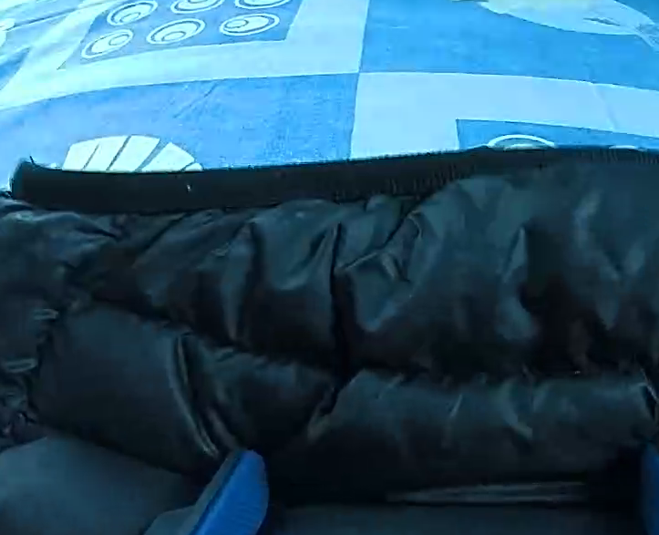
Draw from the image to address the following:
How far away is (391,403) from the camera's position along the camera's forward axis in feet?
0.383

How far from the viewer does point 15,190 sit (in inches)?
6.97

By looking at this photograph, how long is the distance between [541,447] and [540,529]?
18 mm

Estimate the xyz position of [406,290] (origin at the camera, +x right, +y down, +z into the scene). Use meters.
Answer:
(0.017, 0.005, 0.122)

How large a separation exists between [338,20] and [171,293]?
218 mm

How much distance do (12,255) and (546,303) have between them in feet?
0.511

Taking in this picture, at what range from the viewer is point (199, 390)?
5.15 inches

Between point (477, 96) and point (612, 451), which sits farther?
point (477, 96)

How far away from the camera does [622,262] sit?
11.0 centimetres

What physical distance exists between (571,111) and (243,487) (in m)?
0.207

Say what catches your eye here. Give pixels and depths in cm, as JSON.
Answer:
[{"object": "blue patterned cover", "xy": [491, 80], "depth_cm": 24.4}, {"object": "black puffer jacket", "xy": [536, 280], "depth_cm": 11.5}]

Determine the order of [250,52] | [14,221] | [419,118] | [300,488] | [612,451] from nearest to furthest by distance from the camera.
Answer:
[612,451], [300,488], [14,221], [419,118], [250,52]

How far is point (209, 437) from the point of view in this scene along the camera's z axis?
127 millimetres

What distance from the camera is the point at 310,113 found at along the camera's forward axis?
0.232 meters

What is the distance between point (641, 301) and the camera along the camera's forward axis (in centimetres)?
10.7

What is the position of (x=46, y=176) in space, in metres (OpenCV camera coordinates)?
(-0.100, -0.032, 0.174)

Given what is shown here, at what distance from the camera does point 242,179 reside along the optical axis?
15.4cm

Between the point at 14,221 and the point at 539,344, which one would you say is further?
the point at 14,221
